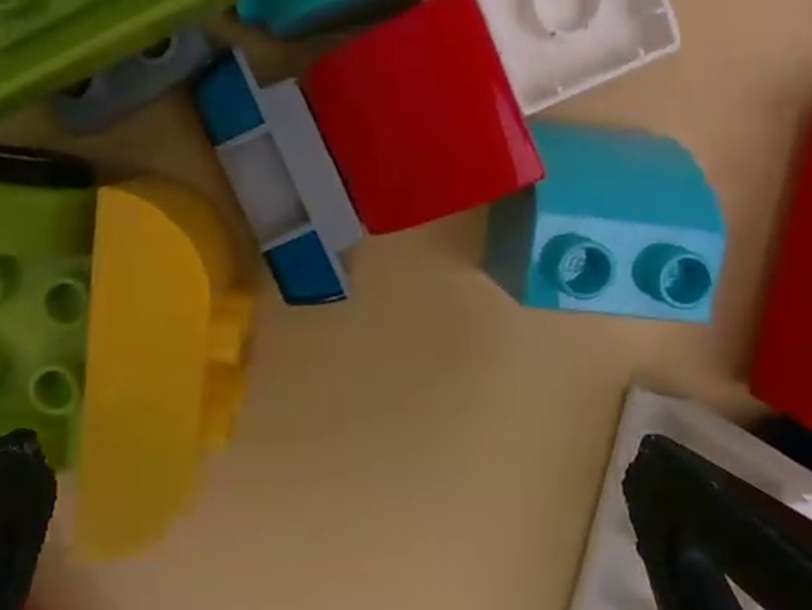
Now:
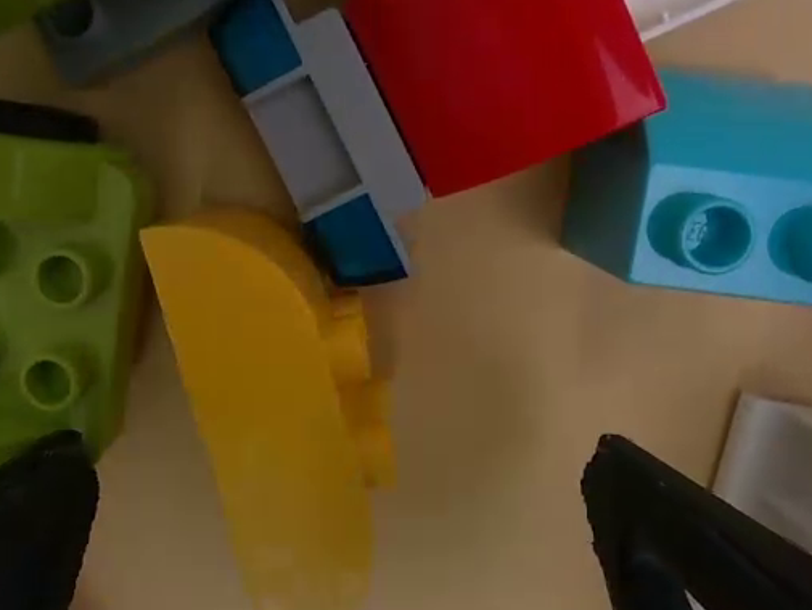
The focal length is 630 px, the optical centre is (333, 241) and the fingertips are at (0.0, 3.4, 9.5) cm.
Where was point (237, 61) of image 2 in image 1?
[211, 116]
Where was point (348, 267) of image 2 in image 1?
[295, 289]
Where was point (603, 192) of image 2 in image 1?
[509, 232]
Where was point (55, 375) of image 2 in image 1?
[60, 384]
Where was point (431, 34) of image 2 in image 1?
[368, 109]
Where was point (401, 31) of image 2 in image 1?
[344, 104]
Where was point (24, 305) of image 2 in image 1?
[33, 325]
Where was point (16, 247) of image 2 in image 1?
[25, 276]
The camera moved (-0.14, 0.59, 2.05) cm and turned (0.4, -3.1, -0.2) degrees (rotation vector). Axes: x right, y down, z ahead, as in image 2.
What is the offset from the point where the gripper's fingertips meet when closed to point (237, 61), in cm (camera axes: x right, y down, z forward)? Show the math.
In image 1: (211, 116)
Lens distortion: small
Corrected for the turn = (211, 116) rotated by (-0.4, 3.1, 0.2) degrees = (247, 121)
Disparity in y = 121 - 61 = 60 px
Pixels from centre = 121 - 241 = -120 px
Depth = (focal length * move down - pixels from centre * move ahead) / disparity = (630 * 0.59 - (-120) * 2.05) / 60 = (371.7 - (-246)) / 60 = 617.7 / 60 = 10.3 cm
Right of the camera = (x - centre x) * depth / focal length = (237 - 333) * 10.3 / 630 = -1.6 cm
Down from the camera = (y - centre y) * depth / focal length = (61 - 241) * 10.3 / 630 = -2.9 cm
From the fingertips = (right, down, depth) - fingertips = (-1.6, -2.9, 10.3) - (0.0, 3.4, 9.5) = (-1.6, -6.3, 0.8) cm
Would the fingertips close on that exact spot? no
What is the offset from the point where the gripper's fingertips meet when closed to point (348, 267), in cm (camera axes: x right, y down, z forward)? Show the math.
In image 1: (295, 289)
Lens distortion: small
Corrected for the turn = (295, 289) rotated by (-0.4, 3.1, 0.2) degrees = (329, 293)
Disparity in y = 293 - 267 = 26 px
Pixels from centre = 293 - 241 = 52 px
Depth = (focal length * move down - pixels from centre * move ahead) / disparity = (630 * 0.59 - 52 * 2.05) / 26 = (371.7 - 106.6) / 26 = 265.1 / 26 = 10.2 cm
Right of the camera = (x - centre x) * depth / focal length = (348 - 333) * 10.2 / 630 = 0.2 cm
Down from the camera = (y - centre y) * depth / focal length = (267 - 241) * 10.2 / 630 = 0.4 cm
From the fingertips = (right, down, depth) - fingertips = (0.2, 0.4, 10.2) - (0.0, 3.4, 9.5) = (0.2, -3.0, 0.7) cm
Would the fingertips close on that exact spot? no
